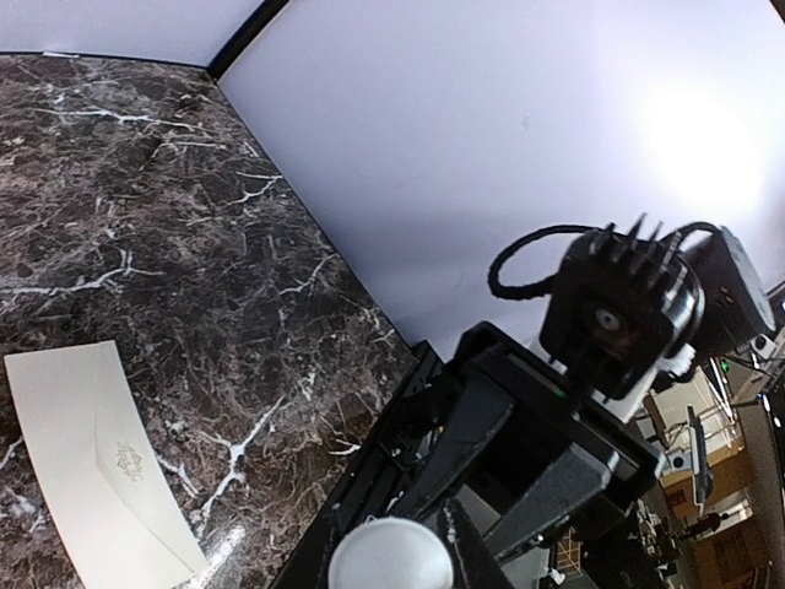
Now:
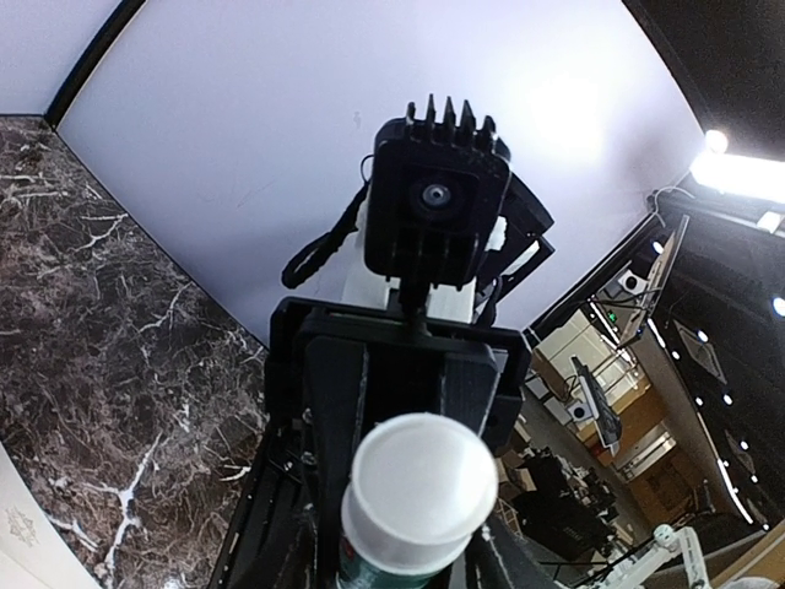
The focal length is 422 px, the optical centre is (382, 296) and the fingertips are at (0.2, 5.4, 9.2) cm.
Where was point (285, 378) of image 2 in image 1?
[448, 388]
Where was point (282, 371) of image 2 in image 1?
[448, 381]
